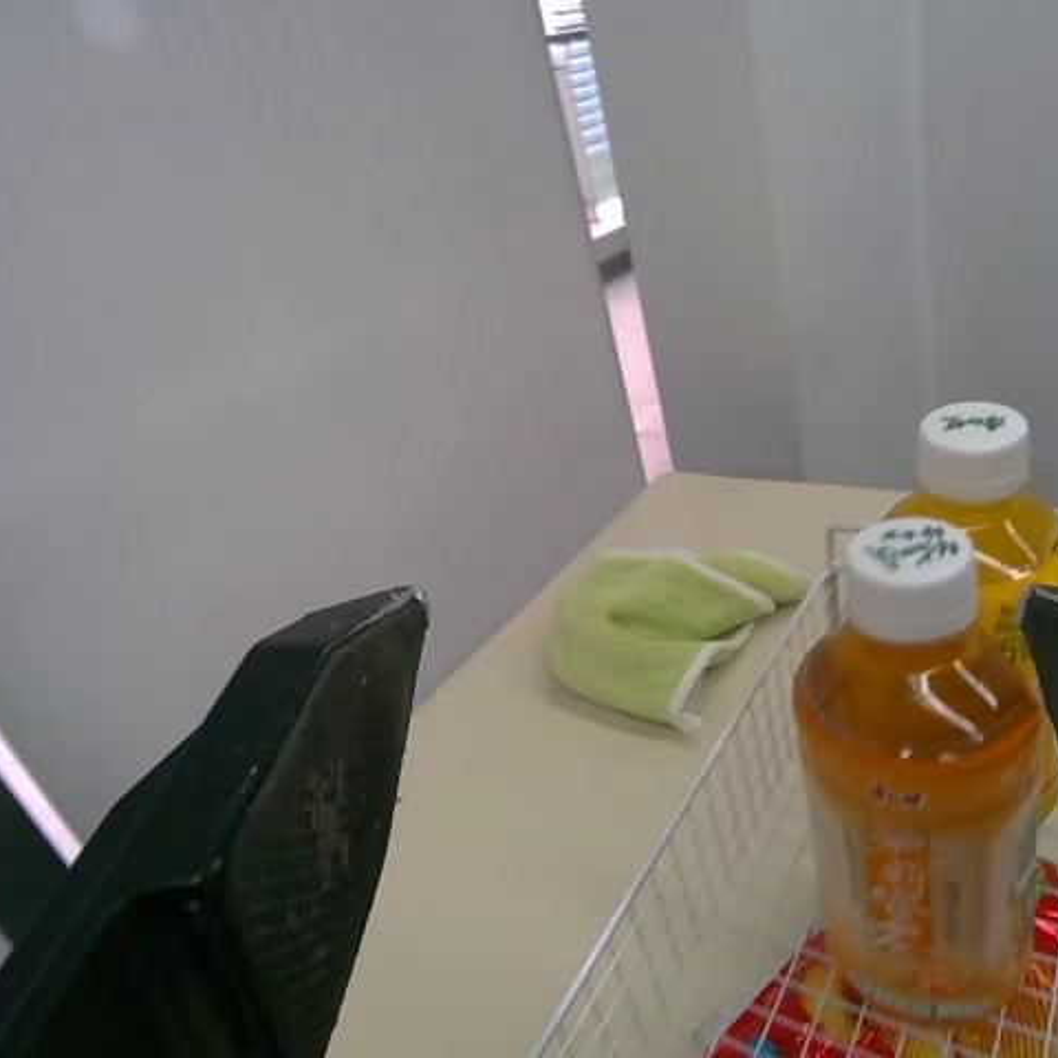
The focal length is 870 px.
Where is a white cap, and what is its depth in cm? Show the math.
Position in the image: (909, 567)
Opposite edges: (845, 580), (977, 580)
Size in the image = 977 - 845 = 132 px
True size ≈ 3.0 cm
Distance = focal length * true size / size in the image = 870 * 3.0 / 132 = 19.8 cm
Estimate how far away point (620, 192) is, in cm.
93.1
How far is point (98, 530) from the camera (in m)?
0.570
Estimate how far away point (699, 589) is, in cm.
58.6
